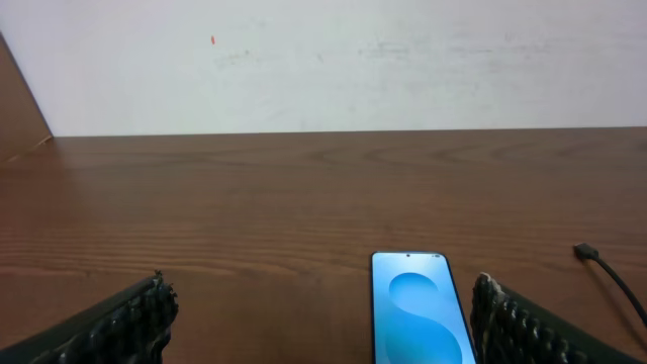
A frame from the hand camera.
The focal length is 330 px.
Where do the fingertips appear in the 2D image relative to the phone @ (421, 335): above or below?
above
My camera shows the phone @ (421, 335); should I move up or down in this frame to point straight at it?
down
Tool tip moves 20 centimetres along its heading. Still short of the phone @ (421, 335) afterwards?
no
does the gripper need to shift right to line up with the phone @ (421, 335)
yes
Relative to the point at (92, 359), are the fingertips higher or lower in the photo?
higher
